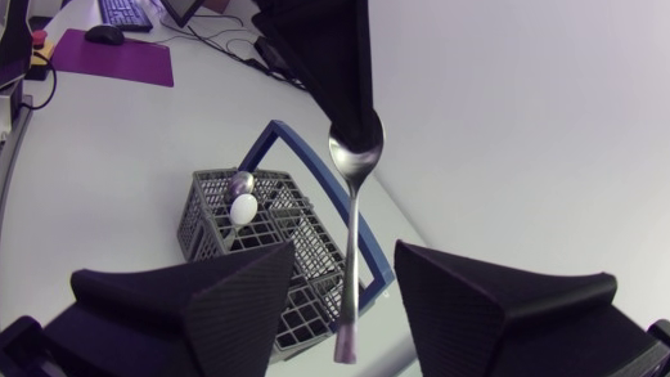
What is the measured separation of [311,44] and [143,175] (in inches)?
16.00

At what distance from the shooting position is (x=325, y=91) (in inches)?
4.85

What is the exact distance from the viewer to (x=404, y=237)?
0.716 metres

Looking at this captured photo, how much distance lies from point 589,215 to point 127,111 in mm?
998

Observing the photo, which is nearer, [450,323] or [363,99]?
[450,323]

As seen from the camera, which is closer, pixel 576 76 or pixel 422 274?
pixel 422 274

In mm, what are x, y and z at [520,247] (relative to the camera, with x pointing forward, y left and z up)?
(591, -441, -149)

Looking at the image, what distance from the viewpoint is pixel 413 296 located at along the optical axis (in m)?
0.103

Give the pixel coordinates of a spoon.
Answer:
[354,238]

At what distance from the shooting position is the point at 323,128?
0.914 m

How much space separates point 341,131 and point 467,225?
657 millimetres

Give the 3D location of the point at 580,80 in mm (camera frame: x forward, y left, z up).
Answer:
(470, -575, 245)

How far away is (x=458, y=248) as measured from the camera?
704mm

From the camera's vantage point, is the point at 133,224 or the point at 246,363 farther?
the point at 133,224

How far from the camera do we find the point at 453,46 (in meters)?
0.702

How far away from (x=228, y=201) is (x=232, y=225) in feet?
0.115

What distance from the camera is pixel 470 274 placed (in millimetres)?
67

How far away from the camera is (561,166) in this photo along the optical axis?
20.58 inches
